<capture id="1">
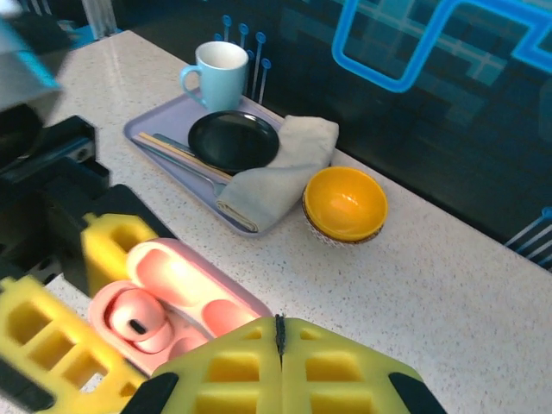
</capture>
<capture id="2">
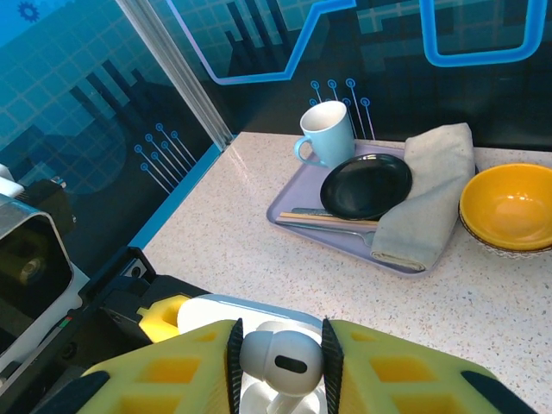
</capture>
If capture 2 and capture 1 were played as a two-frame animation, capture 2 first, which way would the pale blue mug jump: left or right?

left

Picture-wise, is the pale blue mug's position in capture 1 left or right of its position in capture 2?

left

